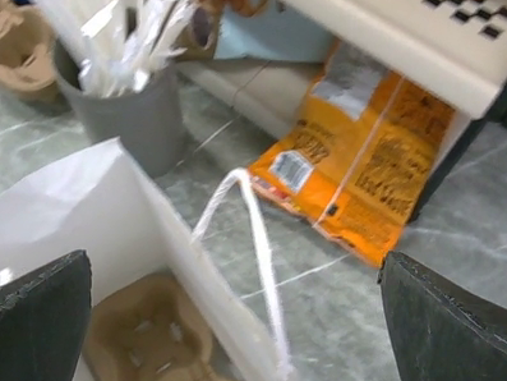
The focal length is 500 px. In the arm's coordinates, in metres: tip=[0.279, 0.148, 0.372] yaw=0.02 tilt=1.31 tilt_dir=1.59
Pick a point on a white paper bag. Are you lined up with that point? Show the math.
White paper bag: at (90, 202)
Where the gripper would land if it went straight down: (243, 367)
Error right in the picture ≈ -0.091 m
Error up in the picture ≈ 0.077 m
Picture right, in the arm's axes = (cos(yaw), sin(yaw)) = (cos(0.02), sin(0.02)) = (1.000, 0.020)
Picture up, in the arm's axes = (-sin(yaw), cos(yaw)) = (-0.020, 1.000)
Move = error right × picture right + error up × picture up = -0.091 × (1.000, 0.020) + 0.077 × (-0.020, 1.000) = (-0.093, 0.075) m
Target = tip + move = (0.279, 0.148) + (-0.093, 0.075) = (0.186, 0.223) m
Length of the move = √((-0.093)² + 0.075²) = 0.119 m
Lined up (within 0.02 m)? 0.119 ≥ 0.02, so no
